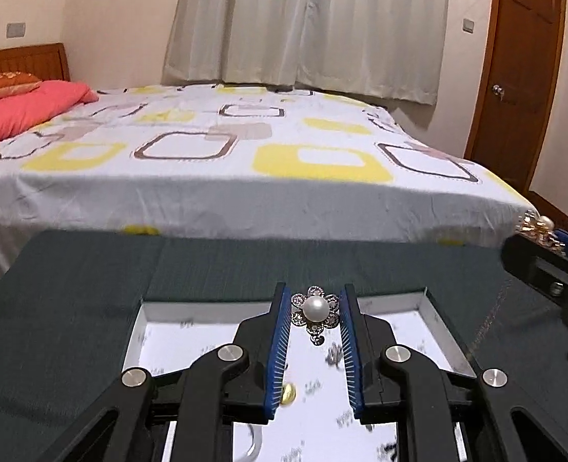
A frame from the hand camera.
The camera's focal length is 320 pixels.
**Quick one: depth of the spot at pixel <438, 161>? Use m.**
about 0.711 m

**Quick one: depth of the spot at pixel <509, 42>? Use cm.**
about 149.7 cm

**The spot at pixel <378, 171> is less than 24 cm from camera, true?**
no

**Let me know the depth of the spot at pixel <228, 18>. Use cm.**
about 147.3 cm

